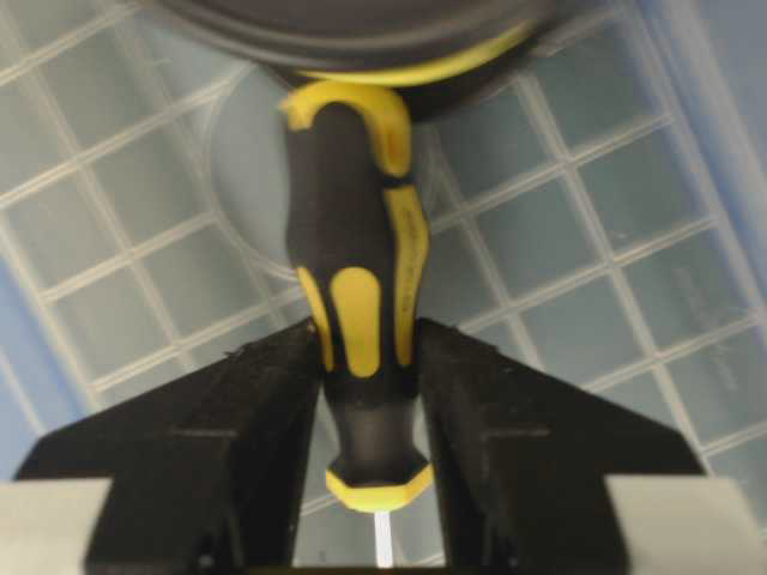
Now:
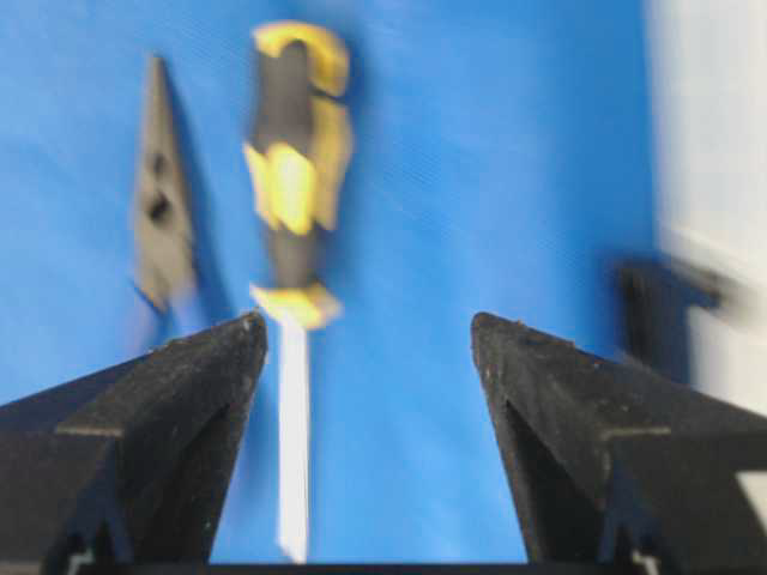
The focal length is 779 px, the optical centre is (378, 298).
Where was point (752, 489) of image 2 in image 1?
on the gripper
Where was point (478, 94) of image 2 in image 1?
out of view
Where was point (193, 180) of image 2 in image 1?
out of view
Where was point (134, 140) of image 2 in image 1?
out of view
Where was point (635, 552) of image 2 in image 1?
on the gripper
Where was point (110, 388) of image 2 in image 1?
on the gripper
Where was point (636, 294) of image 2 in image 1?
out of view
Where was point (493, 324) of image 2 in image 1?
on the gripper
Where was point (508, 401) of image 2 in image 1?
on the gripper
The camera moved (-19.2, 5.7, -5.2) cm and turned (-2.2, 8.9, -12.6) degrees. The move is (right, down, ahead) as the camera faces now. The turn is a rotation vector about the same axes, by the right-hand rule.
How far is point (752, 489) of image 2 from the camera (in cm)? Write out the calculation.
In image 1: it moves with the camera, so can't triangulate
Depth by eye ≈ 7.8 cm
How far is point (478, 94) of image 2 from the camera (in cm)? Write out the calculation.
In image 1: out of view, so can't triangulate
Depth by eye ≈ 23.0 cm
